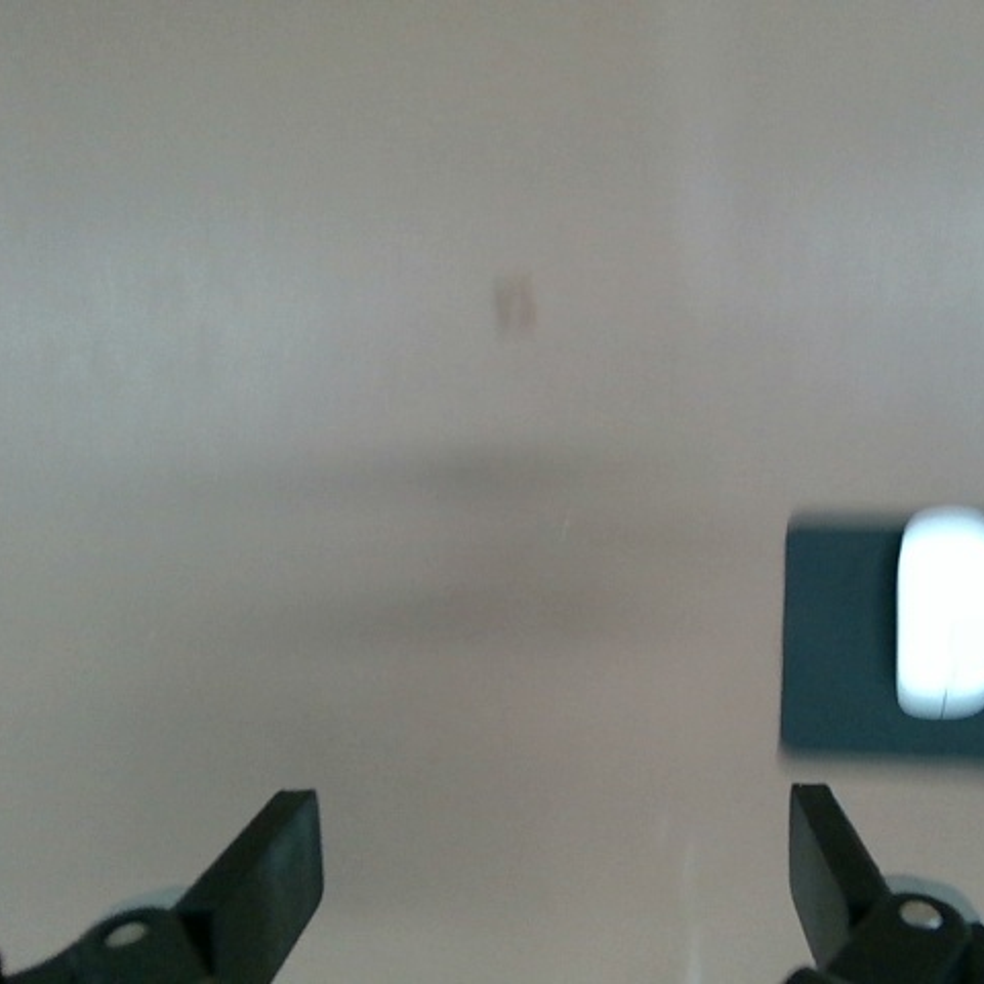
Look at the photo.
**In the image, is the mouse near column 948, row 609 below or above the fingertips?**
Above.

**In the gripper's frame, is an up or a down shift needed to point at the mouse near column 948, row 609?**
Down.

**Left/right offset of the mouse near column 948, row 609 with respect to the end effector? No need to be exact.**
21 cm right.

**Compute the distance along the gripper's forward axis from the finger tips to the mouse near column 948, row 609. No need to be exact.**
29 cm.

